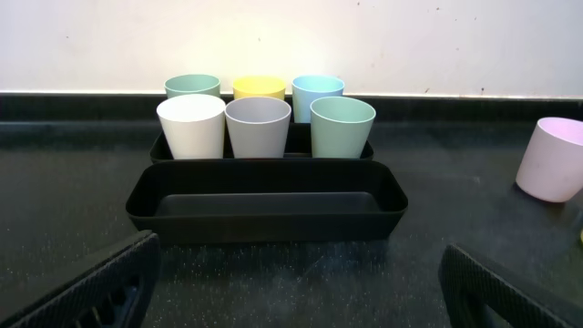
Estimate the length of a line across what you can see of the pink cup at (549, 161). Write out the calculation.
Physical size ≈ 10.0 cm
Edges: (549, 117), (549, 200)
Size in the image = 200 − 117 = 83 px
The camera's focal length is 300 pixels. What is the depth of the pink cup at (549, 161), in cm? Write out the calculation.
Depth = focal length × physical size ÷ size in the image = 300 × 10.0 ÷ 83 = 36.1 cm
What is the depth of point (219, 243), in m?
0.279
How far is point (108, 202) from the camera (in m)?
0.330
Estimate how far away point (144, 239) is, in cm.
9.8
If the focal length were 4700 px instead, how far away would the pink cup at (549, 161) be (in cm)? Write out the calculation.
Depth = focal length × physical size ÷ size in the image = 4700 × 10.0 ÷ 83 = 566.3 cm
